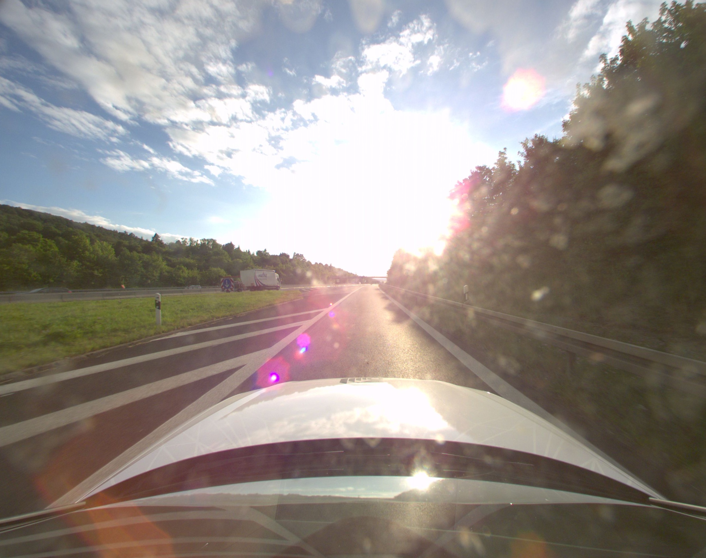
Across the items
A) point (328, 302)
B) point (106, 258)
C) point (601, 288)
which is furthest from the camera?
point (106, 258)

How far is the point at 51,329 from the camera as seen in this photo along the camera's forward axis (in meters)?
6.73

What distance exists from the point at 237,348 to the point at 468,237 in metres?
14.4

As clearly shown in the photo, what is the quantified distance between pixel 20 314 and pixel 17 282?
61.8 m

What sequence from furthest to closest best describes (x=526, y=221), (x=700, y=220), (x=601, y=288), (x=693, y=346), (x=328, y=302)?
(x=328, y=302) > (x=526, y=221) > (x=601, y=288) > (x=700, y=220) > (x=693, y=346)

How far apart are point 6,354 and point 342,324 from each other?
7.17 m

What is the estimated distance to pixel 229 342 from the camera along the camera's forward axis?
21.4 feet

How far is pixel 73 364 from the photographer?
4.79 metres

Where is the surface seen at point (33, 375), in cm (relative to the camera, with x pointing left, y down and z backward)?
(531, 158, -432)

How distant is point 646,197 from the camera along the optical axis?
23.6 feet

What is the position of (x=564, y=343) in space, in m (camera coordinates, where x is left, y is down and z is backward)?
(-2.98, 0.94, -3.81)

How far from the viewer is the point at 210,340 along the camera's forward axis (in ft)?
21.9

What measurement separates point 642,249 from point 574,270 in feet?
6.41

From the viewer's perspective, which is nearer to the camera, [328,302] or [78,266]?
[328,302]

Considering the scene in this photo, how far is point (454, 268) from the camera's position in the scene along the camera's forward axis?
2436 centimetres

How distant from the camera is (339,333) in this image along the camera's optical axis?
750 centimetres

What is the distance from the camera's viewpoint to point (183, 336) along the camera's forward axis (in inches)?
285

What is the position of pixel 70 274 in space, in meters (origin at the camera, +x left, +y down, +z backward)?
(58.06, -0.53, -53.41)

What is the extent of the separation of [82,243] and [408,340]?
82.3 metres

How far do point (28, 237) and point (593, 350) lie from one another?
100952 mm

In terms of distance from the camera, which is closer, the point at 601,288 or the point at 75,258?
the point at 601,288

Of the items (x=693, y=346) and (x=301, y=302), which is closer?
(x=693, y=346)

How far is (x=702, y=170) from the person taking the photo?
5906 millimetres
